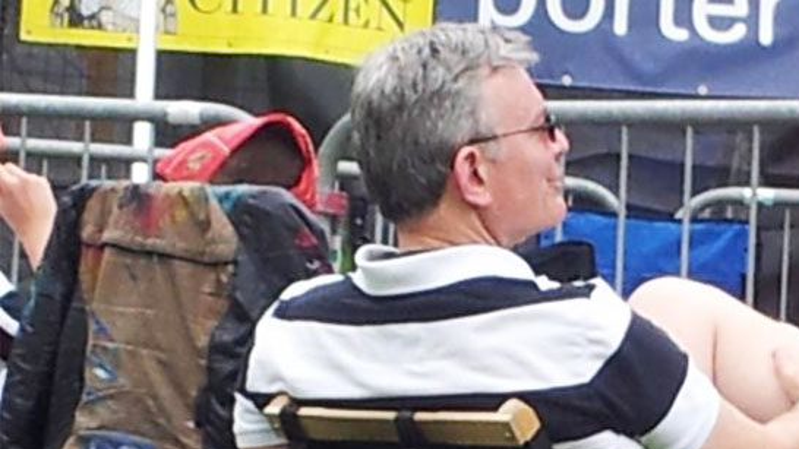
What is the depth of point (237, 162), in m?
9.128
